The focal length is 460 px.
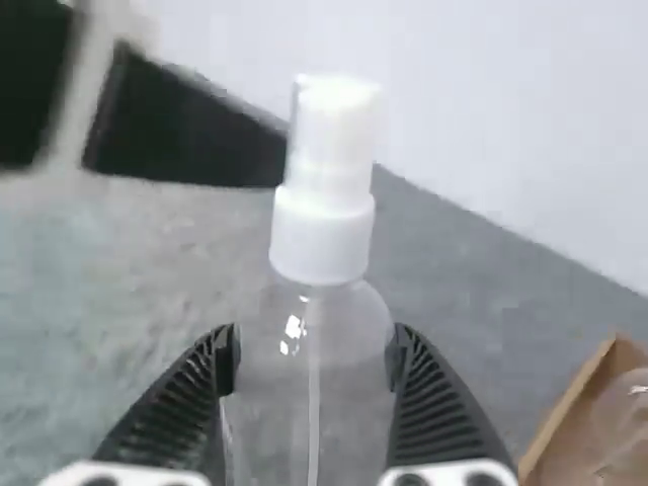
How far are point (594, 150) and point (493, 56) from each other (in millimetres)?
126

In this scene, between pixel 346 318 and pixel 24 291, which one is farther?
pixel 24 291

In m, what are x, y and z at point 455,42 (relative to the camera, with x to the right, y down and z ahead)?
(0.118, -0.196, 0.445)

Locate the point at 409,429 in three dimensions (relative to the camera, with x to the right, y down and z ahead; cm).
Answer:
(1.5, 3.6, 8.8)

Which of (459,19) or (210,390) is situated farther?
(459,19)

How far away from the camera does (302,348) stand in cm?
10.9

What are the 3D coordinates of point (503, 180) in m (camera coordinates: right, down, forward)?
(0.179, -0.067, 0.481)

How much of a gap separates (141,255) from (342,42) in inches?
13.15

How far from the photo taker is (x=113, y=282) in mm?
319

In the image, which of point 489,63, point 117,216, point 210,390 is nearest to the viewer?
point 210,390

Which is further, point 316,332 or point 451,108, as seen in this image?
point 451,108

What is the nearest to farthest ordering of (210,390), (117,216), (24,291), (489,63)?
1. (210,390)
2. (24,291)
3. (117,216)
4. (489,63)

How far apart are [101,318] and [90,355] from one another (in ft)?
0.097

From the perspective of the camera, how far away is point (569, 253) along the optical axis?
0.470 m

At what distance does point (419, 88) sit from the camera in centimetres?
48.8

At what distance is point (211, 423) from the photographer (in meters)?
0.091

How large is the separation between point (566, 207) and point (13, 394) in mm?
469

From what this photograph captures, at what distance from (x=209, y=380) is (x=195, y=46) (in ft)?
2.129

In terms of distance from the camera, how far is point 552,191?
0.456 metres

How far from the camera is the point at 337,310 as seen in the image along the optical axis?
10.7 cm

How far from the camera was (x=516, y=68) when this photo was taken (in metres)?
0.420

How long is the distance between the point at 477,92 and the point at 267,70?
0.917ft

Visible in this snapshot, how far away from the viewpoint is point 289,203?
97 mm
